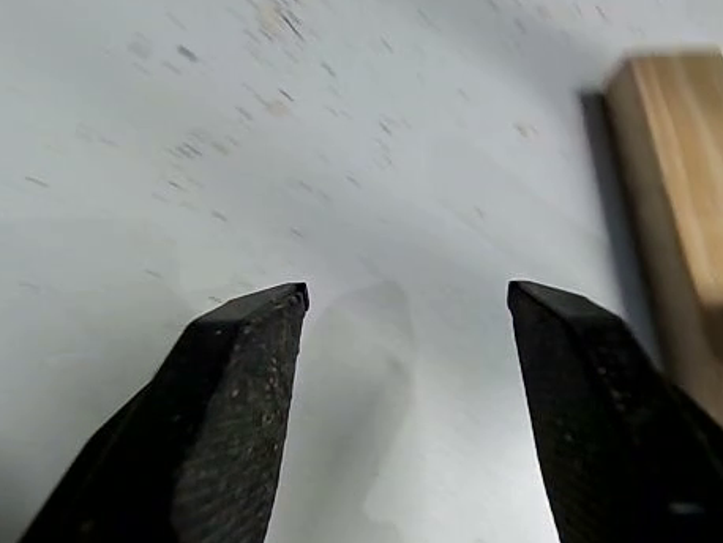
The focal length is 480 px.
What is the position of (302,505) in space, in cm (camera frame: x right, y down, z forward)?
(-1.2, 4.9, 10.1)

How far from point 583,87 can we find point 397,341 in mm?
116

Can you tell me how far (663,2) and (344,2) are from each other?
13.3cm

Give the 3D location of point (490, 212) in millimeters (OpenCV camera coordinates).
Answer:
(38, -17, 137)

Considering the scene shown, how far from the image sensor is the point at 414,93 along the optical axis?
0.505 ft

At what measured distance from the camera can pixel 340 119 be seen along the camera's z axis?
14.6 cm

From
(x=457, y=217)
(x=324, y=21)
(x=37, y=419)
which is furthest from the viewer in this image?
(x=324, y=21)

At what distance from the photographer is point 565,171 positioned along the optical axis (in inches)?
5.76

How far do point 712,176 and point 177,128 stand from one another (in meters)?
0.15

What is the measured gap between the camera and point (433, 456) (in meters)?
0.11

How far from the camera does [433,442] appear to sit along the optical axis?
109mm

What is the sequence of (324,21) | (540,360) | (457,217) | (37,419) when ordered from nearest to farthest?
1. (540,360)
2. (37,419)
3. (457,217)
4. (324,21)

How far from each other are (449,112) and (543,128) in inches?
1.26

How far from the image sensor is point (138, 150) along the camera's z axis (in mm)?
135

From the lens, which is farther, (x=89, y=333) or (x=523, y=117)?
(x=523, y=117)

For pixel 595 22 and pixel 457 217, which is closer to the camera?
pixel 457 217

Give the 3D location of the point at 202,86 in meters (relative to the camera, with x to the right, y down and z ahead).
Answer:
(-0.047, -0.056, 0.147)

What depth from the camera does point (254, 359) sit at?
7.4 centimetres

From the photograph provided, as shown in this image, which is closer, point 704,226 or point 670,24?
point 704,226

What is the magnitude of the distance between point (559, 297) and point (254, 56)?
0.12m

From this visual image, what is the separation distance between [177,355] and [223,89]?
0.10m

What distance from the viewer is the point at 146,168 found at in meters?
0.13

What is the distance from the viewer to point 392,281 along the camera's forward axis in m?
0.12
